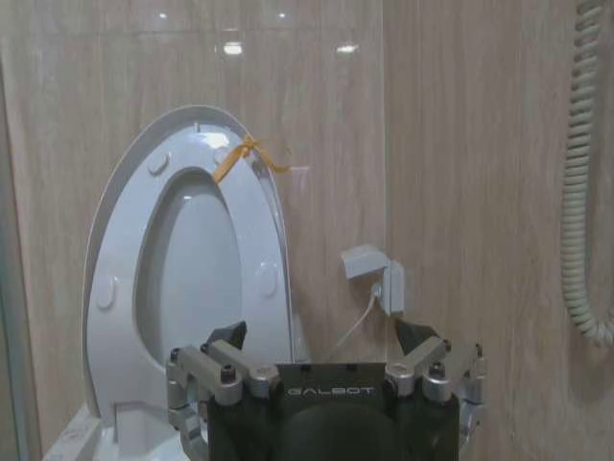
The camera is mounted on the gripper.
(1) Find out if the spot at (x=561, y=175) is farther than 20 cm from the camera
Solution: Yes
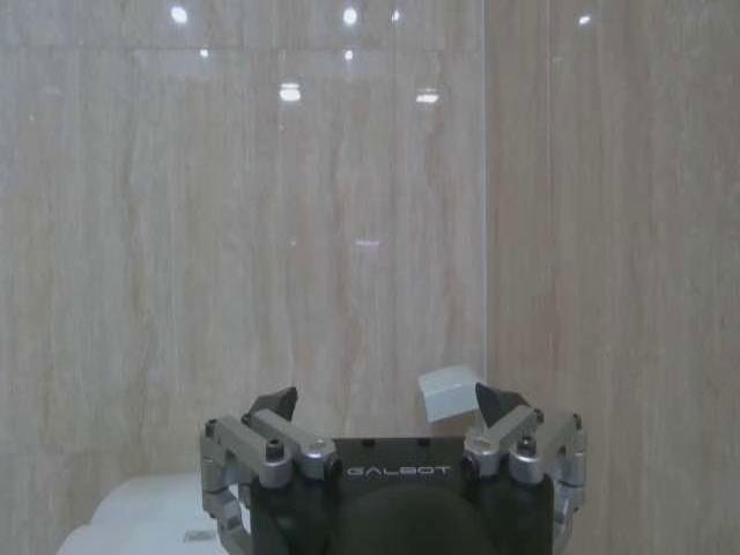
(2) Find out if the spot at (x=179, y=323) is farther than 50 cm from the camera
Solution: Yes
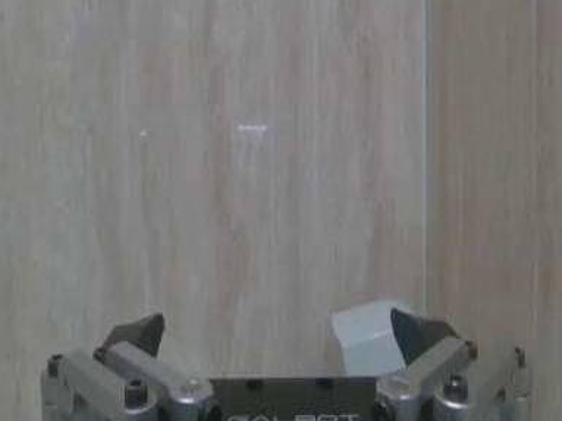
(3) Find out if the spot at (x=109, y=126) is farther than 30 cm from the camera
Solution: Yes
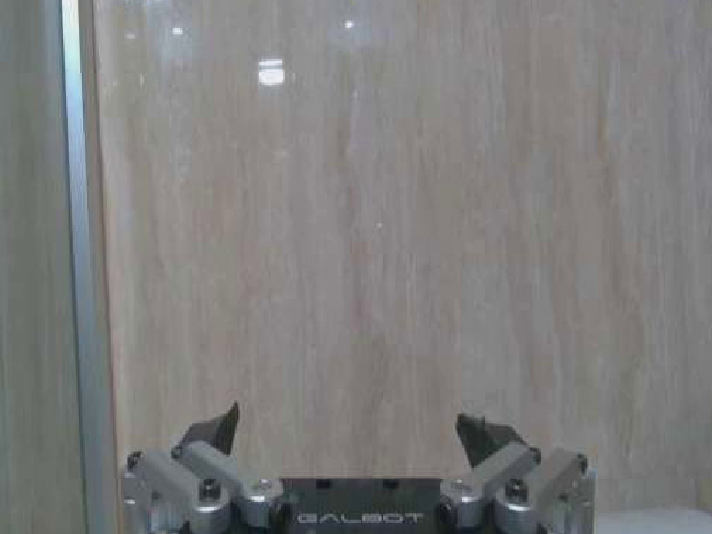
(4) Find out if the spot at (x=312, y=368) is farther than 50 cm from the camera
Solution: Yes
